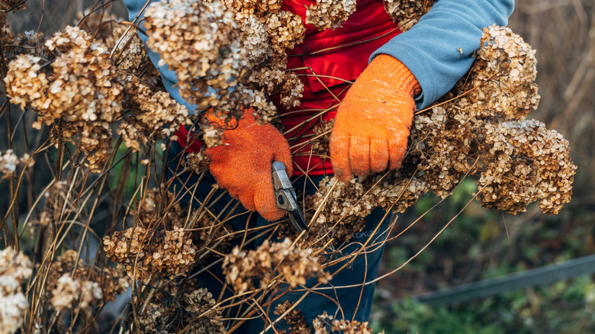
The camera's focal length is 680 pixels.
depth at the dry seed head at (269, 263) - 25.5 inches
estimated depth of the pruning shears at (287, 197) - 31.5 inches
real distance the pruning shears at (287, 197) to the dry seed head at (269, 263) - 6.5 inches
